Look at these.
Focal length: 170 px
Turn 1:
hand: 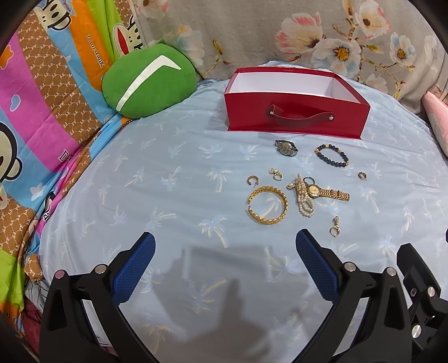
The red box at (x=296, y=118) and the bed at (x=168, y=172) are 11.1 in apart.
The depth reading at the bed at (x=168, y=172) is 12.4 in.
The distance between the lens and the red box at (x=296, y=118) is 12.6 in.
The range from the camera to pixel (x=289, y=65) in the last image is 20.1 in.
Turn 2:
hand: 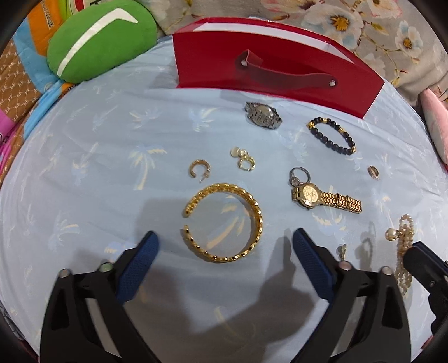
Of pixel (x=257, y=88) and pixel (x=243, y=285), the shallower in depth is pixel (x=243, y=285).
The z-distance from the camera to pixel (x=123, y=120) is 7.5 in.
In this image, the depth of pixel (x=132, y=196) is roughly 5.3 in.
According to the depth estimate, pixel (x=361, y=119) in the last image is 8.5 in from the camera.
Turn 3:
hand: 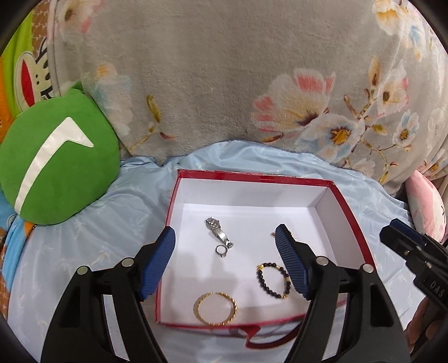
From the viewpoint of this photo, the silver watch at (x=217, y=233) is 12.0 in away.
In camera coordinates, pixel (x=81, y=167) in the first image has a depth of 14.7 in.
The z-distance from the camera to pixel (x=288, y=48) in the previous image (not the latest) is 6.2 in.
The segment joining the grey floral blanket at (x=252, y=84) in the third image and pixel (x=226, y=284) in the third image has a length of 14.5 in.
